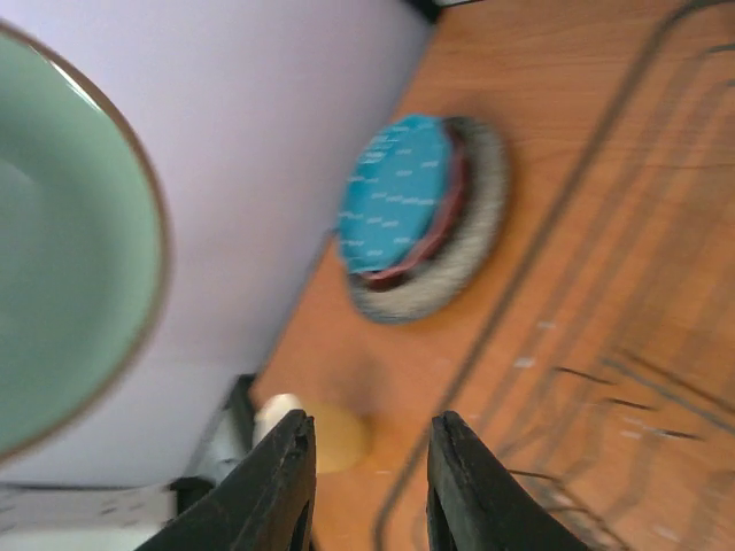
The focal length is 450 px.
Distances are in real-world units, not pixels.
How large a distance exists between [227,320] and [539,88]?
615 mm

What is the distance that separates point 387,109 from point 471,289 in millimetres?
449

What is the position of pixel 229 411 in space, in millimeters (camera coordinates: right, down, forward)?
(-254, 254, 824)

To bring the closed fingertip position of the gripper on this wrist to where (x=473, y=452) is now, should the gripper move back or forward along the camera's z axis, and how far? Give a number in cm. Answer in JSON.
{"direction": "back", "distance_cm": 2.4}

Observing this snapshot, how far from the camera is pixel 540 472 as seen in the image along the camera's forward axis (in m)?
0.35

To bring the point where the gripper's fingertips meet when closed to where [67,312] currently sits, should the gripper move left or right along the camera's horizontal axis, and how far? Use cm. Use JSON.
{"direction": "left", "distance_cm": 15.5}

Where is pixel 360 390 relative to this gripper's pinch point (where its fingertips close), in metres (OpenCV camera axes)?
(-0.010, 0.113, 0.462)

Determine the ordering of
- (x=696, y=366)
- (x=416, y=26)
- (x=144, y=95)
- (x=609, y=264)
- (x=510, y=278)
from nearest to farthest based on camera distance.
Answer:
1. (x=696, y=366)
2. (x=609, y=264)
3. (x=510, y=278)
4. (x=144, y=95)
5. (x=416, y=26)

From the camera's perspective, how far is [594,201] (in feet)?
1.27

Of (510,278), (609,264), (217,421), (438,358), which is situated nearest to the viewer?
(609,264)

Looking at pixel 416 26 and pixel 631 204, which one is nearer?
pixel 631 204

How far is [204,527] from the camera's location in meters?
0.05

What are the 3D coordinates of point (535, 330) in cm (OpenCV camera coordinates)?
(14.8, 5.0, 39.4)

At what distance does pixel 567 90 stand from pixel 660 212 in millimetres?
177

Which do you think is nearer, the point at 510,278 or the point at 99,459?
the point at 510,278

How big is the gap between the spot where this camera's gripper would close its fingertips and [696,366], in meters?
0.29

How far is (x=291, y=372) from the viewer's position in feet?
2.31

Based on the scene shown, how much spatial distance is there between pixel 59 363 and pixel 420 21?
0.75 m

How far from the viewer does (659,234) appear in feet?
1.10

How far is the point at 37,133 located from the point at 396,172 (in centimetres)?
38.7

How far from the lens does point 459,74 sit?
600 millimetres

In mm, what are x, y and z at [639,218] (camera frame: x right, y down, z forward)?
(215, -43, 353)

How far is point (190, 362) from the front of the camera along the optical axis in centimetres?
80.7

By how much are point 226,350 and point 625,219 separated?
68.9cm

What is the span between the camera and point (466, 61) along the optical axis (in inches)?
23.54

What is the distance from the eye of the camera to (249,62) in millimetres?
666
